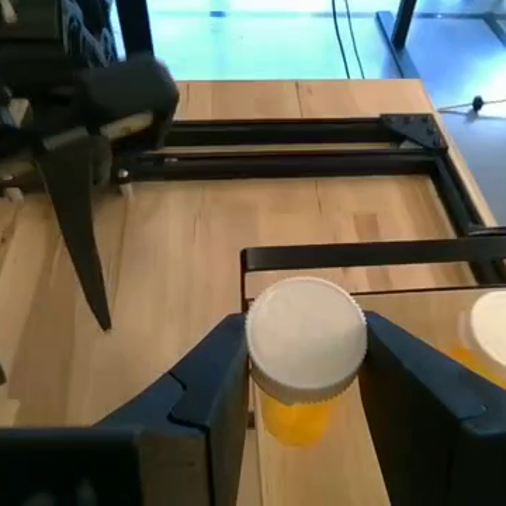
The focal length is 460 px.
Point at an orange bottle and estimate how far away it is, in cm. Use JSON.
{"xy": [304, 357], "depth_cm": 9.2}
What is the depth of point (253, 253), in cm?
17.7
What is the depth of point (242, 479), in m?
0.29
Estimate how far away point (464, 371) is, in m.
0.07
